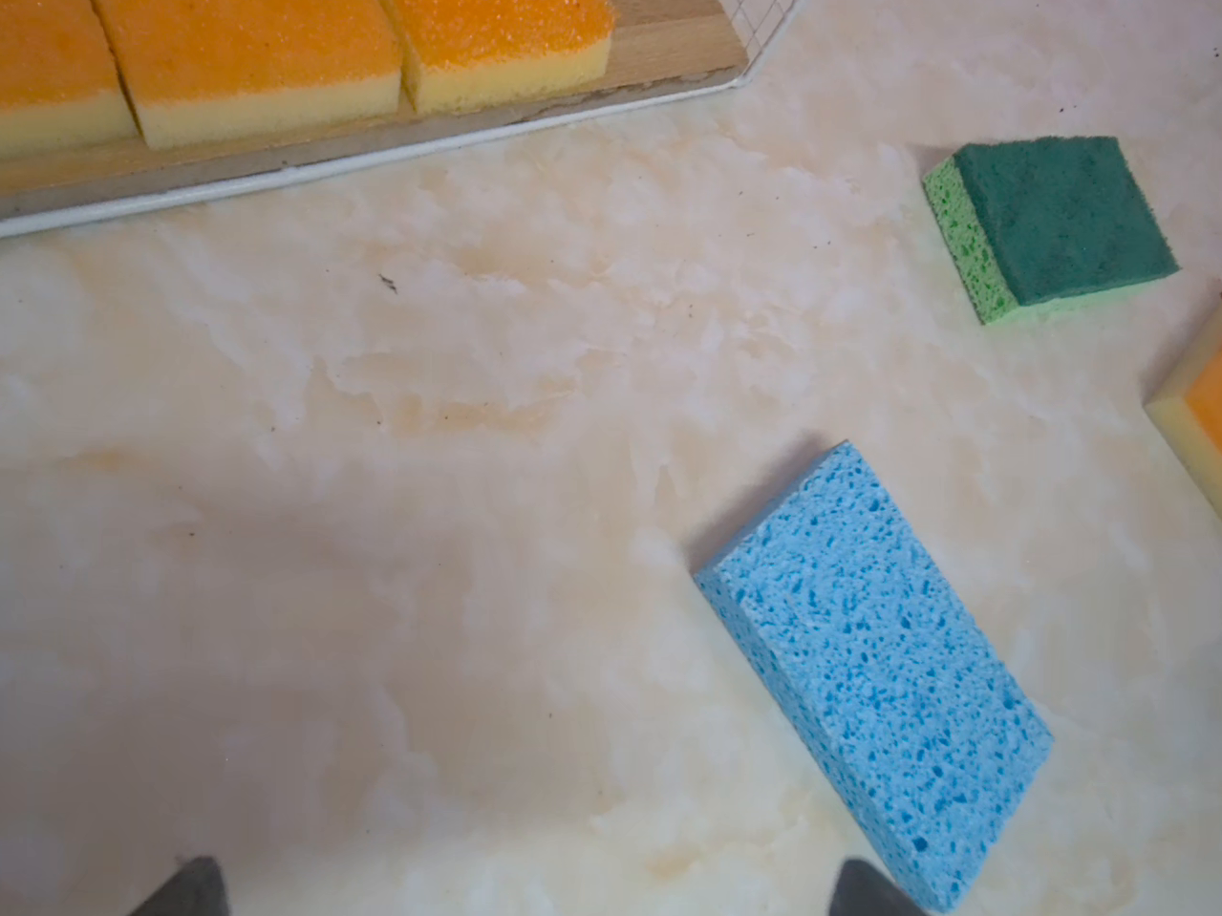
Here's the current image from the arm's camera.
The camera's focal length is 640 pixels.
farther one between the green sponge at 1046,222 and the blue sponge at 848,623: the green sponge
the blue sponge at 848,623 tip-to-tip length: 12.0 centimeters
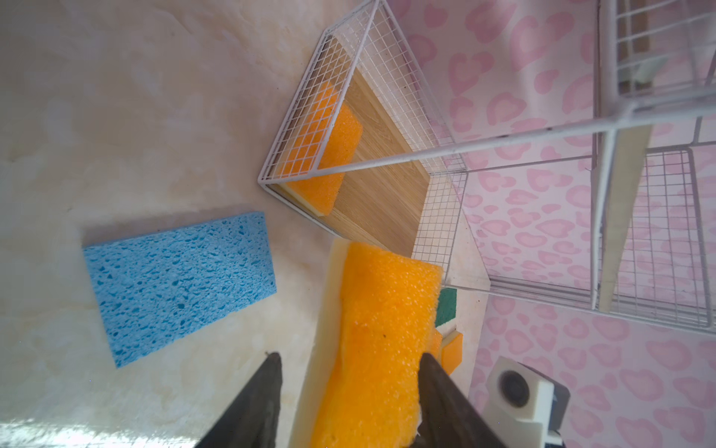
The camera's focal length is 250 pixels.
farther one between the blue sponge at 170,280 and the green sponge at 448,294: the green sponge
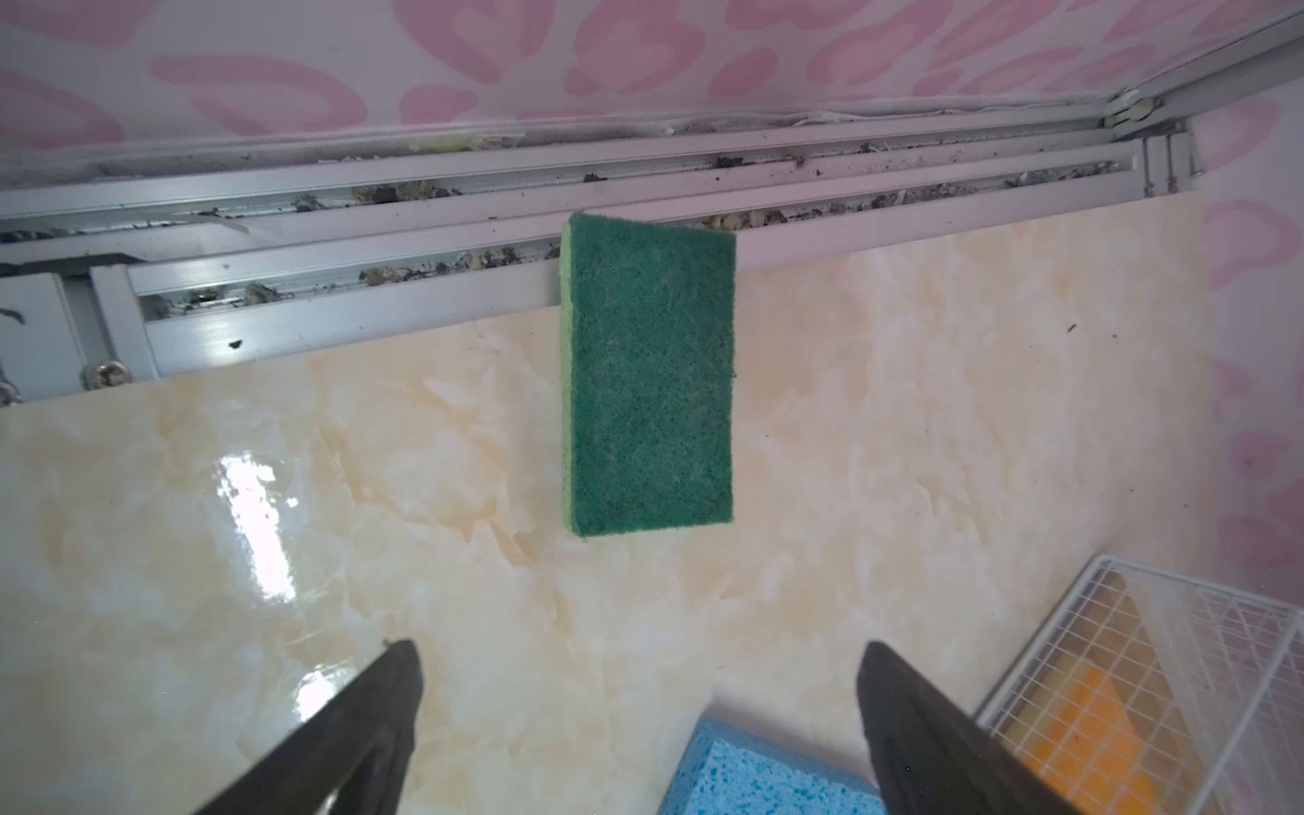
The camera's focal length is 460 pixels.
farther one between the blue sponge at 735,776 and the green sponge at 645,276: the blue sponge
